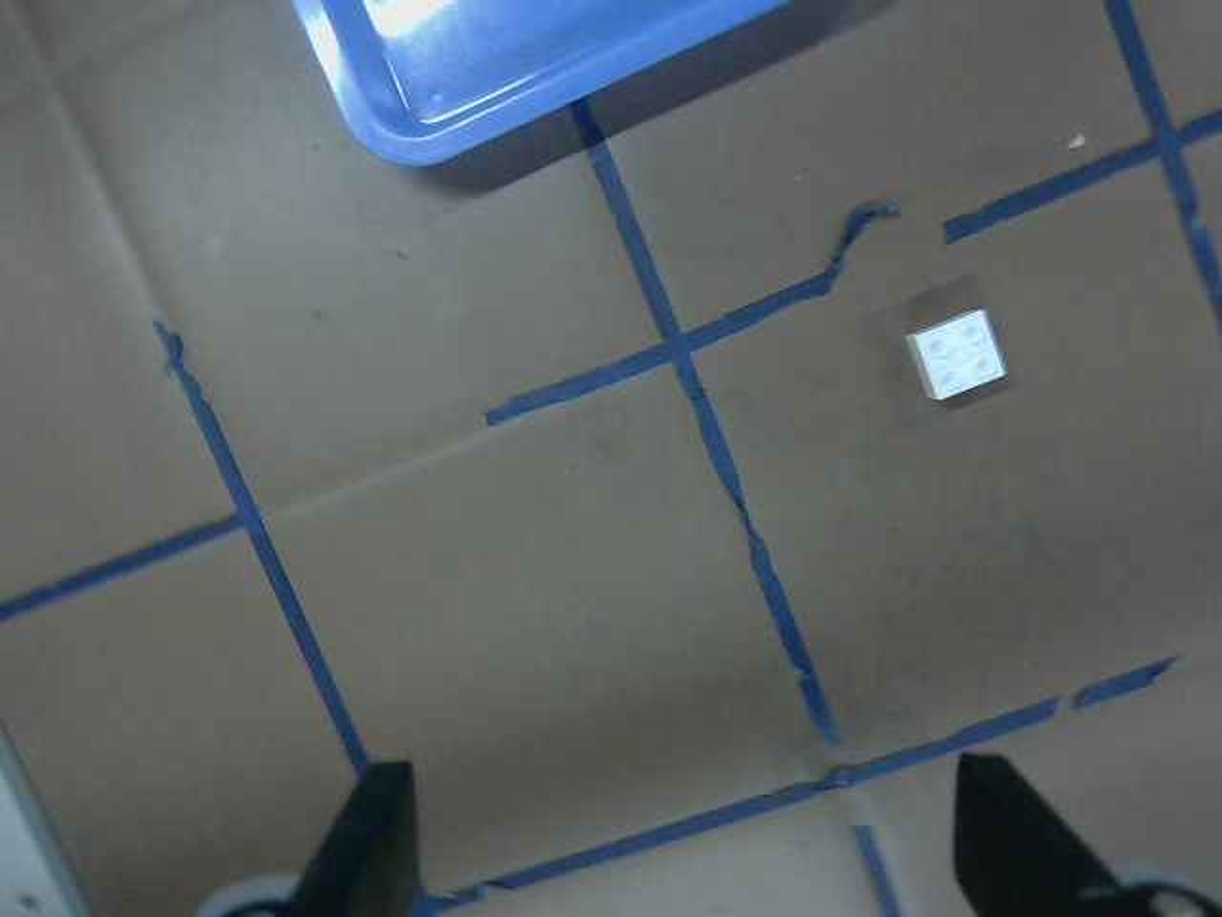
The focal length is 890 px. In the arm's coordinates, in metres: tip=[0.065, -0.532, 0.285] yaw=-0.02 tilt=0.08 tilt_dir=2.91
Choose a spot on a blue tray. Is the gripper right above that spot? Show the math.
Blue tray: at (430, 77)
Where the gripper would land: (684, 518)
Error right in the image ≈ -0.119 m
Error up in the image ≈ 0.218 m
Image right, in the arm's axes = (cos(yaw), sin(yaw)) = (cos(-0.02), sin(-0.02)) = (1.000, -0.020)
Image up, in the arm's axes = (-sin(yaw), cos(yaw)) = (0.020, 1.000)
Move = error right × image right + error up × image up = -0.119 × (1.000, -0.020) + 0.218 × (0.020, 1.000) = (-0.115, 0.220) m
Target = tip + move = (0.065, -0.532) + (-0.115, 0.220) = (-0.050, -0.312) m
Length of the move = √((-0.115)² + 0.220²) = 0.248 m
Lined up (within 0.02 m)? 0.248 ≥ 0.02, so no
